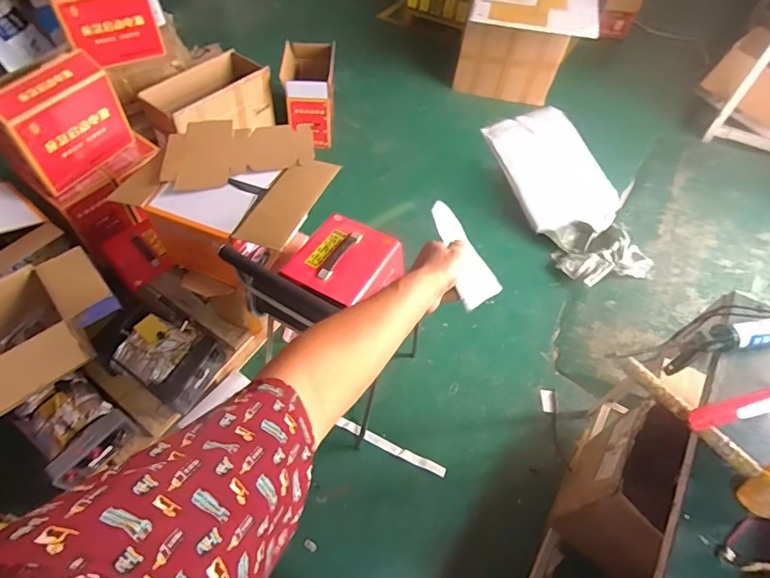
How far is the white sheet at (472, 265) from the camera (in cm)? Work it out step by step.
Endpoints: (433, 204), (492, 297)
Actual span: about 15.9 cm
Apparent span = sqrt((492 - 433)^2 + (297 - 204)^2) = 110 px
Focal length: about 460 px
Depth = focal length * actual span / apparent span = 460 * 15.9 / 110 = 66.5 cm
